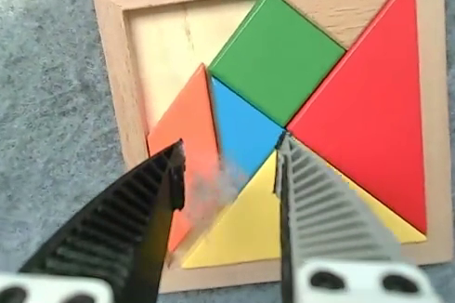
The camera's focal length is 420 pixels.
(1) What width must the gripper clear to close on the green square? Tell me briefly.
Solution: It's about 3.5 cm across.
